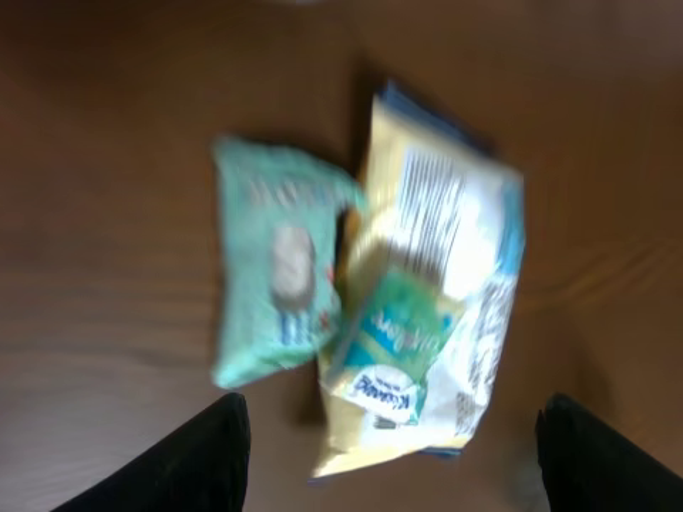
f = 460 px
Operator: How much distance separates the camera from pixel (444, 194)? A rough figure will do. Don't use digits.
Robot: two hundred forty-nine millimetres
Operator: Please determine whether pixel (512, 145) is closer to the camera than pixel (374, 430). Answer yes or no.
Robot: no
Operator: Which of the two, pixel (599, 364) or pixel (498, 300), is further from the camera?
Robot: pixel (599, 364)
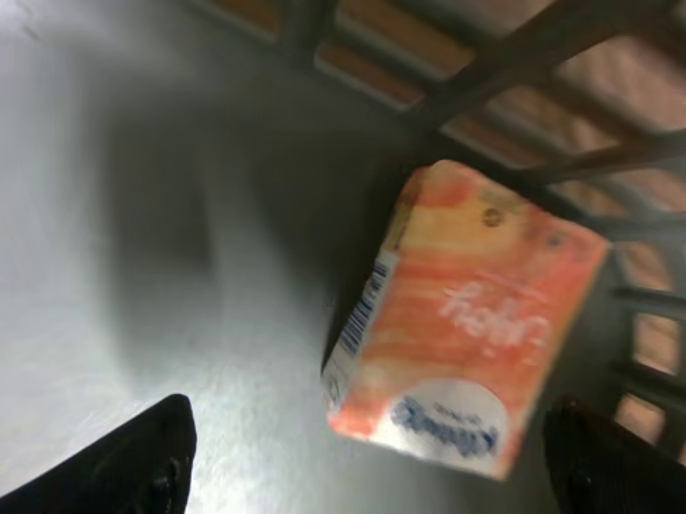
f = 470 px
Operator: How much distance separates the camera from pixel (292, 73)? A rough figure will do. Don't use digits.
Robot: one hundred sixteen millimetres
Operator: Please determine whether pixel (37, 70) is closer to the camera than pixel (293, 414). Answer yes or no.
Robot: yes
